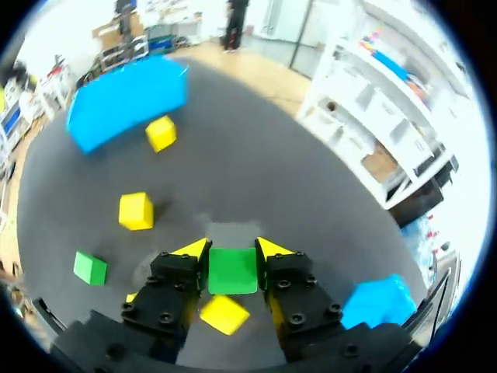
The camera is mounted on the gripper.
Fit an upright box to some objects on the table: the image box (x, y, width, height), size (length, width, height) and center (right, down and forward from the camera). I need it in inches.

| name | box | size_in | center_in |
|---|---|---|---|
| yellow cube | [119, 192, 35, 39] | [1.4, 1.4, 1.2] | [-4.7, 1.3, 5.9] |

